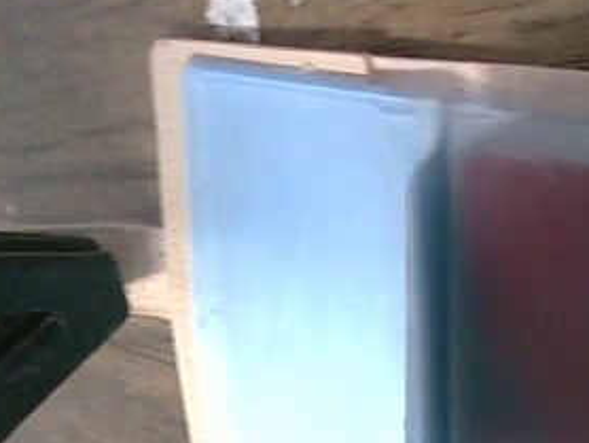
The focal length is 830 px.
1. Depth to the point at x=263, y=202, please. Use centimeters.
It's 14.9 centimeters away.
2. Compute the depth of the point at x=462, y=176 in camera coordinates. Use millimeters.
Estimated at 113 millimeters.
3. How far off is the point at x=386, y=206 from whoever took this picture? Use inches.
Roughly 4.9 inches from the viewpoint.
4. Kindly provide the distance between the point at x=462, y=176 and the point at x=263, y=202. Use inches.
My estimate is 1.8 inches.
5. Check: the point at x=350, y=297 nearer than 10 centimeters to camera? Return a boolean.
False
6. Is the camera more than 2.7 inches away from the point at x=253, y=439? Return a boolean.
True
